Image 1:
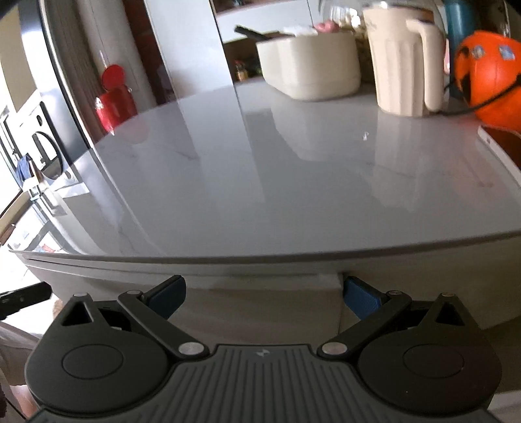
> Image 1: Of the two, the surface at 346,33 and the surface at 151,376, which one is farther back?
the surface at 346,33
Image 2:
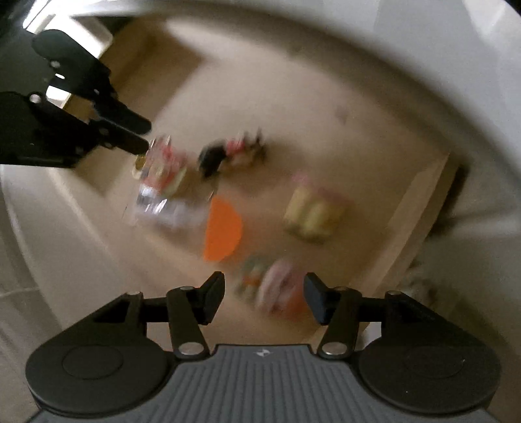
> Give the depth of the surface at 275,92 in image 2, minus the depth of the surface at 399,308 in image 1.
6.6 inches
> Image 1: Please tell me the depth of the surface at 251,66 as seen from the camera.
62.6 inches
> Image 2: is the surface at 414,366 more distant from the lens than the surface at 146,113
no
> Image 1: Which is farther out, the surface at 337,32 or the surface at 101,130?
the surface at 101,130
